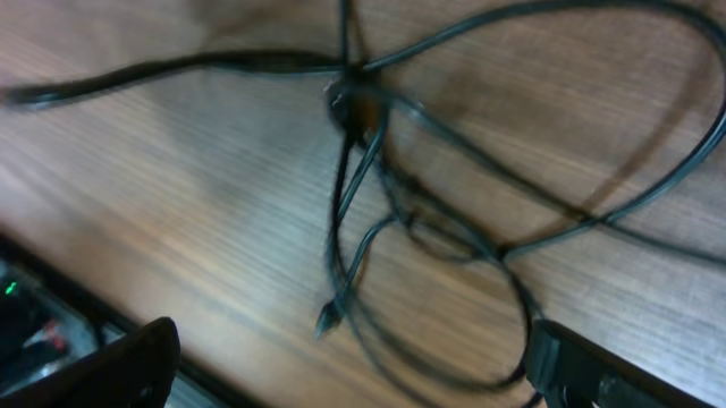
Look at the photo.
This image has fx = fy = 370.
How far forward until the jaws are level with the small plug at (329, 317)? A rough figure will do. 9 centimetres
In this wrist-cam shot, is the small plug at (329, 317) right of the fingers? nope
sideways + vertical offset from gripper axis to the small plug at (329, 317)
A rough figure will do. 2 centimetres left; 8 centimetres down
